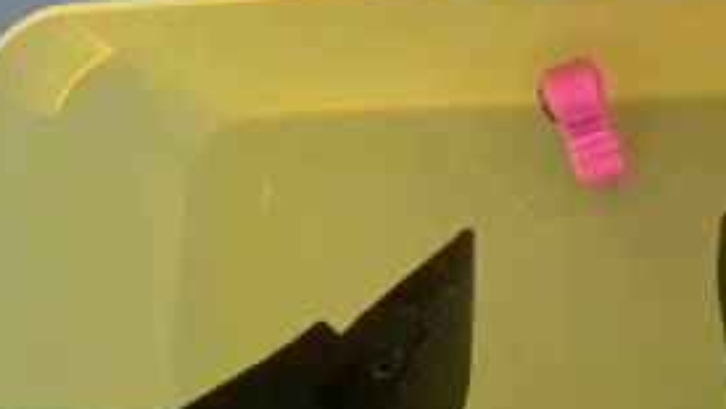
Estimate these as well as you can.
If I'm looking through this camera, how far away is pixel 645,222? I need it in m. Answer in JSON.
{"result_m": 0.187}
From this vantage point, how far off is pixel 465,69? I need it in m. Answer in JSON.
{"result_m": 0.183}
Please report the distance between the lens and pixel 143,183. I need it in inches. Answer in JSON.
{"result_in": 8.4}
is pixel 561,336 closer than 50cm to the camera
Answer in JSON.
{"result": true}
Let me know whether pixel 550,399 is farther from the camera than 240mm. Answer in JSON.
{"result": false}
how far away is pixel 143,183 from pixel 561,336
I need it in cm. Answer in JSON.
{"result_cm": 10.4}
